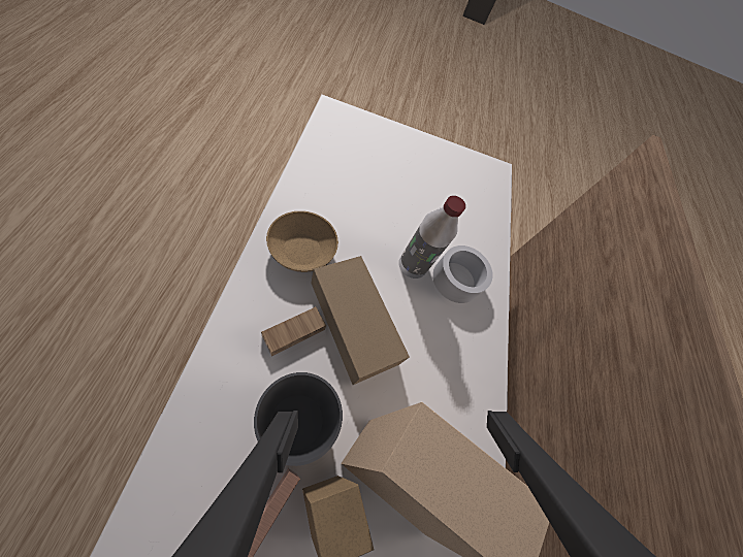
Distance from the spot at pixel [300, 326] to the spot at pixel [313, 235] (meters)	0.181
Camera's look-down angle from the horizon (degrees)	60
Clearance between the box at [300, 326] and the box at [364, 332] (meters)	0.008
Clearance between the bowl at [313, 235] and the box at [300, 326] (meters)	0.060
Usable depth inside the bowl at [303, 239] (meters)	0.032
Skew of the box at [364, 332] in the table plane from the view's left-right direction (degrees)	65
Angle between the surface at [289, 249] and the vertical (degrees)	89
